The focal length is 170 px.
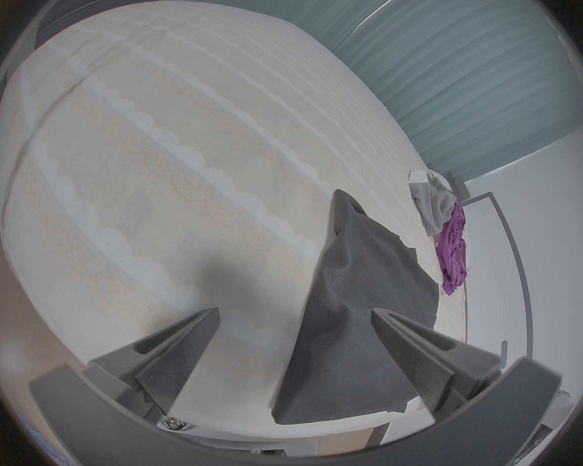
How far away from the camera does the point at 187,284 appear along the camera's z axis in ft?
0.275

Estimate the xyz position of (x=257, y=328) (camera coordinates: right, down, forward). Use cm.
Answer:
(-2.2, 6.2, 9.8)

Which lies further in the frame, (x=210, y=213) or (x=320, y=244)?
(x=320, y=244)

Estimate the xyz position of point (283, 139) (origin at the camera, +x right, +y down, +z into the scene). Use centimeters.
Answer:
(-0.9, -9.9, 16.2)

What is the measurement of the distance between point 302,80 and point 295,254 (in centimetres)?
32.8

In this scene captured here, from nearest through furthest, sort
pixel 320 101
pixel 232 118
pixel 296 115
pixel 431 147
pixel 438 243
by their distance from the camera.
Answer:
1. pixel 232 118
2. pixel 296 115
3. pixel 320 101
4. pixel 438 243
5. pixel 431 147

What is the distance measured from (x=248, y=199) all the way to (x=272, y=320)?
0.293 ft

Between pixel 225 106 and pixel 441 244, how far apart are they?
1.992ft

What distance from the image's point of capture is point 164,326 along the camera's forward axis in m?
0.070

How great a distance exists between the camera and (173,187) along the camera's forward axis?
9.3 cm

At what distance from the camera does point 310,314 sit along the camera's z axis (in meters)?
0.111

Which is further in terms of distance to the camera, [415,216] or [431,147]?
[431,147]

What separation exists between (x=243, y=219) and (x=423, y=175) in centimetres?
58.2

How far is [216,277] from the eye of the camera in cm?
9.4

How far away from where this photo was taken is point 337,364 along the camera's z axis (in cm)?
10.1

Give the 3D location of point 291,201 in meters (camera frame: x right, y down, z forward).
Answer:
(0.000, -0.027, 0.144)

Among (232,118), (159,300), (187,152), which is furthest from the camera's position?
(232,118)

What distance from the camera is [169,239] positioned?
85 millimetres

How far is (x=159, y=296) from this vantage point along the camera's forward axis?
0.073 metres

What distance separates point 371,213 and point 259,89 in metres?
0.224

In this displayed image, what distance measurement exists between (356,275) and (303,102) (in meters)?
0.254

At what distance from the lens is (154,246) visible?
7.9 centimetres

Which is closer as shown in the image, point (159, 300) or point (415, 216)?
point (159, 300)
